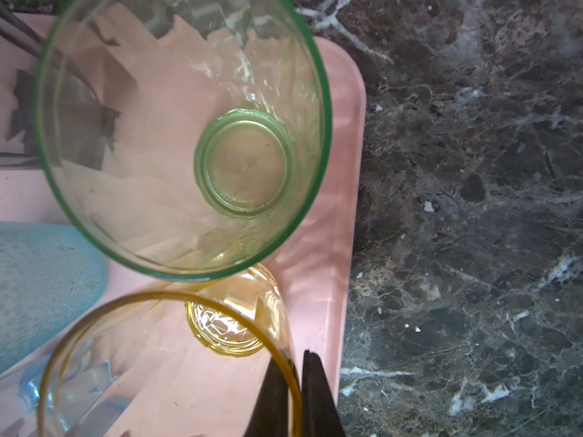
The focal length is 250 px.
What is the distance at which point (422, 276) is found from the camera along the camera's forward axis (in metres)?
0.166

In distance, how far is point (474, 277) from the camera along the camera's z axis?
16.5cm

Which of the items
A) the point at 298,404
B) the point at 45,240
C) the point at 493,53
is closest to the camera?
the point at 298,404

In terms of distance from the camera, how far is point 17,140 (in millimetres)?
112

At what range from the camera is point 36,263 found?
0.390 ft

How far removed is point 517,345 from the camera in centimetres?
16.7

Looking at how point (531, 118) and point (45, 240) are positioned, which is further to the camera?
point (531, 118)

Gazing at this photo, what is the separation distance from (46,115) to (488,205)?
0.219 meters

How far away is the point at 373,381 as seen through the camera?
17.2 cm

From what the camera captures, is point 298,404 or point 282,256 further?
point 282,256

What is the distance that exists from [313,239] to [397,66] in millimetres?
115

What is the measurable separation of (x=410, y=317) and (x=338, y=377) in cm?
6.2

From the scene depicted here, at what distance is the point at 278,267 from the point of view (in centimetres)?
16.6

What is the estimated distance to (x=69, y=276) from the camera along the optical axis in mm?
136

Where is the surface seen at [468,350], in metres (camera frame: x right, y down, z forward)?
(0.123, 0.086, 0.169)

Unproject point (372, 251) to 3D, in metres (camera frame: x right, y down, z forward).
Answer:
(0.055, 0.021, 0.166)

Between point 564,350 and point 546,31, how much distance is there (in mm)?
196
